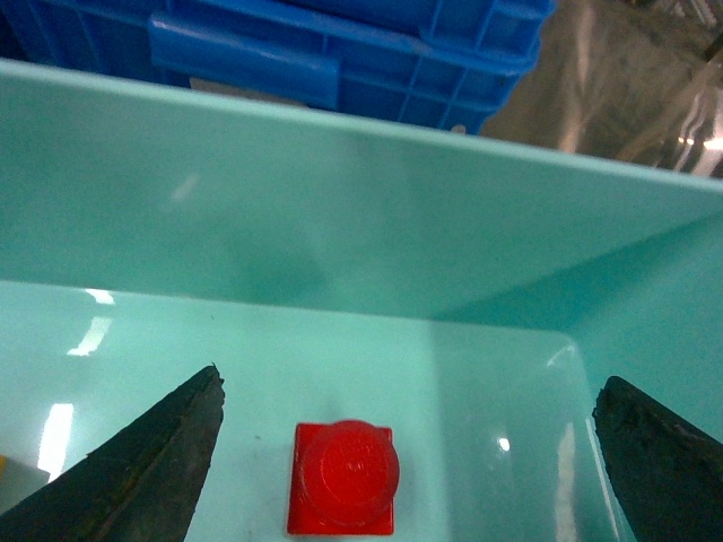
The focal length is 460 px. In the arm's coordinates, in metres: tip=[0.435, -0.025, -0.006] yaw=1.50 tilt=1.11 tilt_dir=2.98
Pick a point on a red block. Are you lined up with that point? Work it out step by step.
Red block: pixel (343, 494)
Where the gripper would land if lowered vertically: (379, 422)
Offset right in the picture ~ -0.010 m
Offset up in the picture ~ -0.020 m
Picture right, in the arm's axes = (cos(yaw), sin(yaw)) = (cos(1.50), sin(1.50)) = (0.071, 0.997)
Picture up, in the arm's axes = (-sin(yaw), cos(yaw)) = (-0.997, 0.071)
Move = offset right * picture right + offset up * picture up = -0.010 * (0.071, 0.997) + (-0.020) * (-0.997, 0.071) = (0.019, -0.011) m
Goal = tip + move = (0.435, -0.025) + (0.019, -0.011) = (0.454, -0.036) m
Distance to move = sqrt(0.019**2 + (-0.011)**2) = 0.022 m
Lined up (within 0.02 m)? 0.022 >= 0.02, so no
